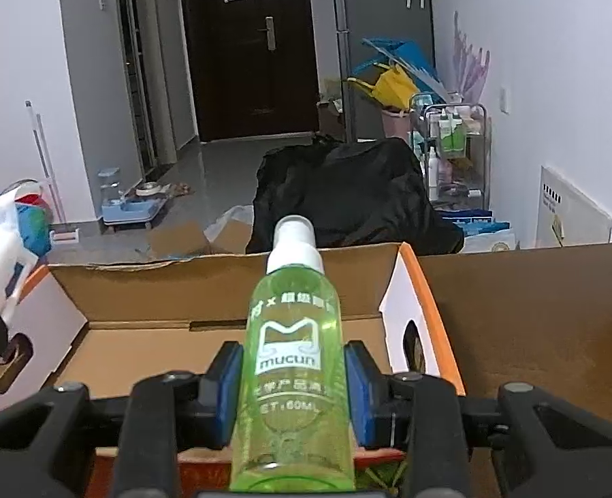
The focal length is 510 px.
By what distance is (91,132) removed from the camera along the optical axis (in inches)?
105.53

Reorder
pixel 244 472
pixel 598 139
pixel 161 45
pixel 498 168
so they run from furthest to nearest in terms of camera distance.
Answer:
1. pixel 161 45
2. pixel 498 168
3. pixel 598 139
4. pixel 244 472

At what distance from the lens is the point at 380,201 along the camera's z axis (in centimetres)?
146.5

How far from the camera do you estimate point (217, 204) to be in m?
3.057

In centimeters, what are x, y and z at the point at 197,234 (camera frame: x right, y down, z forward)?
(-44.1, -5.7, 202.8)

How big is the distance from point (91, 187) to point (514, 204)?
2.192m

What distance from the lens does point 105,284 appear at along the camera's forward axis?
1.429ft

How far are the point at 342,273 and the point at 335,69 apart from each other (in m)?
4.339

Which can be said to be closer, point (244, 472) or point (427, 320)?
point (244, 472)

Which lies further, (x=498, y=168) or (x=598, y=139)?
(x=498, y=168)

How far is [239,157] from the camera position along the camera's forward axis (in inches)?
157.76

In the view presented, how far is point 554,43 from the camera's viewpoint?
116.4cm

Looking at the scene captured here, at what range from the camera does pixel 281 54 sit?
14.356 feet

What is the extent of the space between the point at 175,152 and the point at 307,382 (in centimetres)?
410.1

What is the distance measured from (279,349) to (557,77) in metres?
1.344

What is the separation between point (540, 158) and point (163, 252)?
1.359m

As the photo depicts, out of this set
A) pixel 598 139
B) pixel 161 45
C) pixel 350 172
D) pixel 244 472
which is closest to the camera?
pixel 244 472

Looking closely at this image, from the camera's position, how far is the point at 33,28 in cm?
225.4

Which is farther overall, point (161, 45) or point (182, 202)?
point (161, 45)

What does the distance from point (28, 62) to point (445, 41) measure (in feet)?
7.327

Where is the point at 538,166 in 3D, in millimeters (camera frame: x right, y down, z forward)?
(702, -243, 1401)

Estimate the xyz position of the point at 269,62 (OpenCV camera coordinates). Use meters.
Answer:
(-0.325, -1.697, 4.406)

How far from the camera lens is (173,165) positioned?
394.1 centimetres
